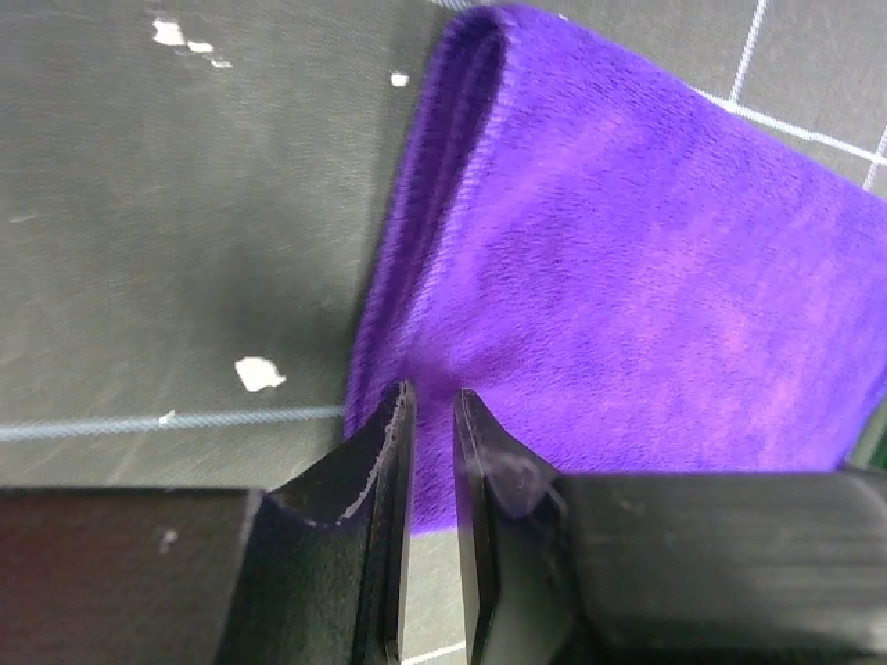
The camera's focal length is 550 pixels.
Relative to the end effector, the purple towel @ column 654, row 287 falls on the right.
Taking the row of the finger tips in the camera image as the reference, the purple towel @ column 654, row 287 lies above it.
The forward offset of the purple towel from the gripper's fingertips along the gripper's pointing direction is 4.6 centimetres.
